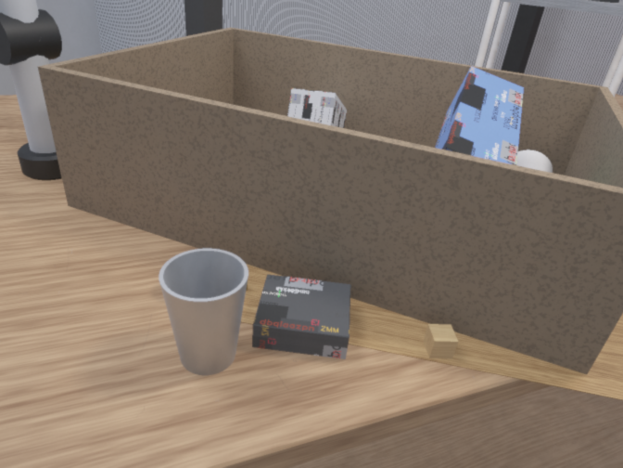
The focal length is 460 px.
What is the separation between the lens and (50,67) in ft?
1.621

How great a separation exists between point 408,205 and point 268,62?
51.2 cm

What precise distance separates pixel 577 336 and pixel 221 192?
35.6 cm

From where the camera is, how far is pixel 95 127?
1.645 feet

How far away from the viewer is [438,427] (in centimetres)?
134.9

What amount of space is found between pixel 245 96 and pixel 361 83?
8.81 inches

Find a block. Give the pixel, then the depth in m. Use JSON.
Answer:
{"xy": [440, 341], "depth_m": 0.403}

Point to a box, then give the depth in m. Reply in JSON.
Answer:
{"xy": [303, 317], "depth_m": 0.405}

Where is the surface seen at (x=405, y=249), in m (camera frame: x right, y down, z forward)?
(0.086, 0.014, 0.425)

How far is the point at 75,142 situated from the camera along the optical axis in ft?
1.719

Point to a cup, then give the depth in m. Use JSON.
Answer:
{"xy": [207, 318], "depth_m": 0.335}

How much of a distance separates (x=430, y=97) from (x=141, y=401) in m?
0.601

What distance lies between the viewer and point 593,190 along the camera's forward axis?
34.1cm

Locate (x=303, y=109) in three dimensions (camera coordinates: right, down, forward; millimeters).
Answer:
(-12, -180, 666)

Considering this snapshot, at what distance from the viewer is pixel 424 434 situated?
1326 millimetres

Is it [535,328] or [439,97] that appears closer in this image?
[535,328]

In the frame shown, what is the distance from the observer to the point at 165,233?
53.7cm

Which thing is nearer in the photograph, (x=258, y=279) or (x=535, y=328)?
(x=535, y=328)

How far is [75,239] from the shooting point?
524 mm

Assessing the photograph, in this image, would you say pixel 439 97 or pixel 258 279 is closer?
pixel 258 279
